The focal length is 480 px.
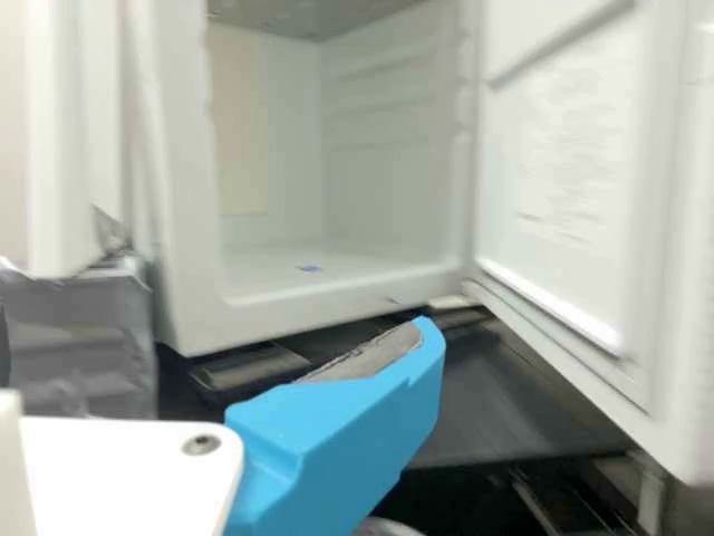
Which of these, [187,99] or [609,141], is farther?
[187,99]

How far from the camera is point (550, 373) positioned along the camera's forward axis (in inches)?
15.97

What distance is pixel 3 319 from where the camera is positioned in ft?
0.944

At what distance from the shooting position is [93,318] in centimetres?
30.2

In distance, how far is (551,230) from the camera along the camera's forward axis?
0.335 metres

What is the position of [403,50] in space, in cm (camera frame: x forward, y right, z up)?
(55.3, 4.7, 24.5)

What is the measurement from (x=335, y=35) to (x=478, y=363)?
0.457 m

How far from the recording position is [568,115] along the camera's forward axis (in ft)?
1.025

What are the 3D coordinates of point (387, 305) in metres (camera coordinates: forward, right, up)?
(0.465, 0.025, -0.036)

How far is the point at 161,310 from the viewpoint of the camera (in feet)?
1.196

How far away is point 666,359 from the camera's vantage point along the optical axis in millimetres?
222

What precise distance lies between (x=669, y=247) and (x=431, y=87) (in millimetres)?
365

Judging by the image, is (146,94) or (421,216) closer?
(146,94)

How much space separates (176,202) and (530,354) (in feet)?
1.066

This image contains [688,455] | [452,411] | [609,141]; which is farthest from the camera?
[452,411]

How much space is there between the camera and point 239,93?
0.629 meters

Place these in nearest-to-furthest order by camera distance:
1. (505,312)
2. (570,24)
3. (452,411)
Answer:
(570,24) → (452,411) → (505,312)

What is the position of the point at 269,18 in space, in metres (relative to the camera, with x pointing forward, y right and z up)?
(0.604, -0.113, 0.307)

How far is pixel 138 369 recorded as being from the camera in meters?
0.316

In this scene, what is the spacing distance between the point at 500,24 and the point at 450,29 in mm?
80

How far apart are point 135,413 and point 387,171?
0.392 metres

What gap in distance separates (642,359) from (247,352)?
0.922 ft

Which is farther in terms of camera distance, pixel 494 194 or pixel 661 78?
pixel 494 194
